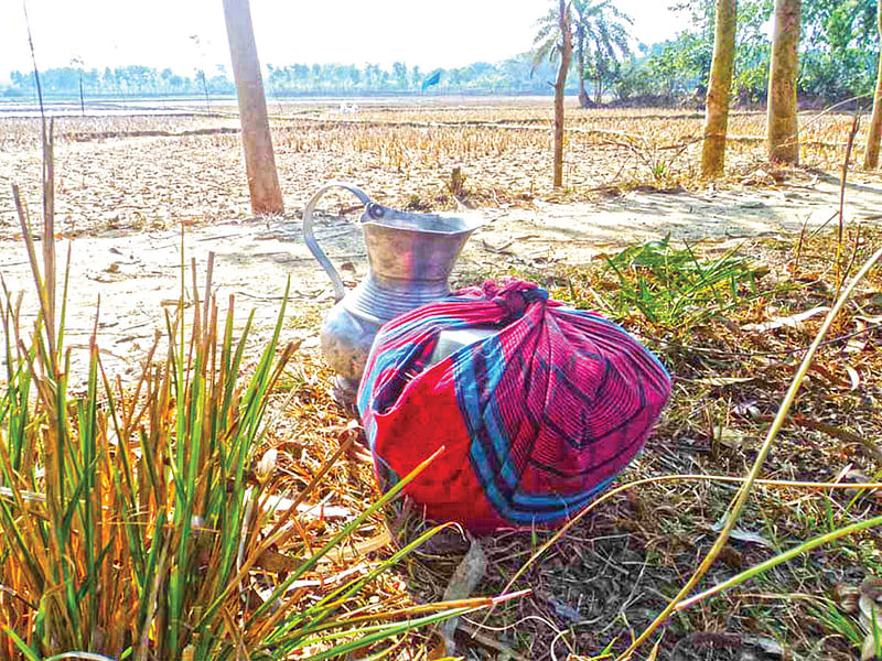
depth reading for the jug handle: 1.097 meters
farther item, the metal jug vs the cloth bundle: The metal jug
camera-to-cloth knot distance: 0.852 meters
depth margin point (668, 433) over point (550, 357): 0.199 meters
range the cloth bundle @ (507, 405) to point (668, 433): 0.290 meters
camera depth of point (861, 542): 0.829 meters
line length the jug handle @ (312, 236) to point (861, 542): 0.661 meters
